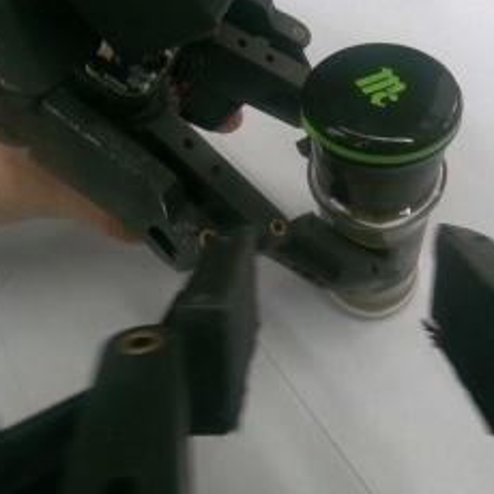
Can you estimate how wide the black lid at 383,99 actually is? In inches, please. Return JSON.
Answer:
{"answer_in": 1.5}
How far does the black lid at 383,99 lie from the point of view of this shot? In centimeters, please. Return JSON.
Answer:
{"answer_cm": 11.3}
